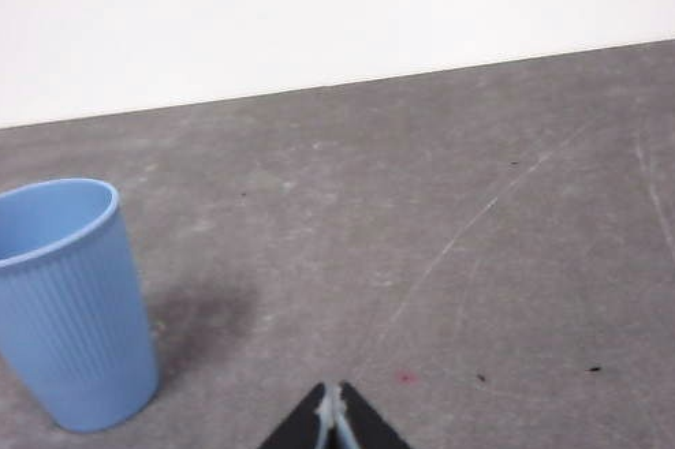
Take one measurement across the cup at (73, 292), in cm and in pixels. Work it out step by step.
True size ≈ 12.4 cm
Endpoints: (0, 195), (151, 397)
Apparent size = √((151 - 0)² + (397 - 195)²) = 252 px
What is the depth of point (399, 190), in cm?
47.6
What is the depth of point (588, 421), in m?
0.264
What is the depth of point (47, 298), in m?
0.256
